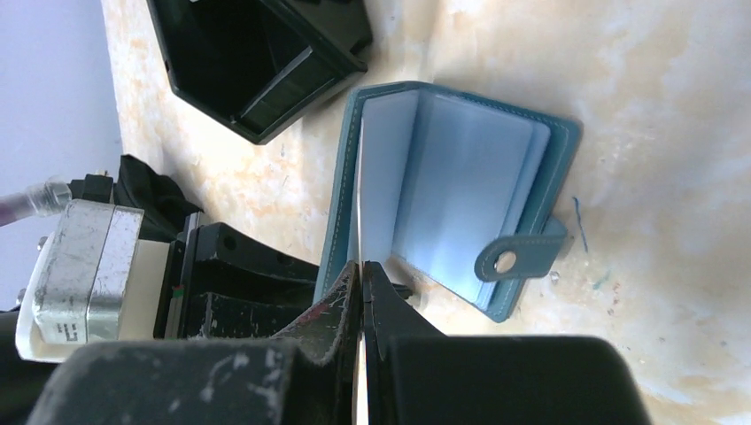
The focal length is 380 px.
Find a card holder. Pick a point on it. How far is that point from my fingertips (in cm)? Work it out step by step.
Where the fingertips would meet: at (365, 267), depth ≈ 14.9 cm
Card holder: at (468, 155), depth ≈ 18.1 cm
Forward = object depth - fingertip depth = 18.1 - 14.9 = 3.2 cm
Right of the fingertips ≈ 4.7 cm
Down from the fingertips ≈ -4.9 cm
Distance = √(forward² + right² + down²) = √(3.2² + 4.7² + (-4.9)²) = 7.5 cm
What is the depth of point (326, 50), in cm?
18.8
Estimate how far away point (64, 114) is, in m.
0.615
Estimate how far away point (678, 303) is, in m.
0.144
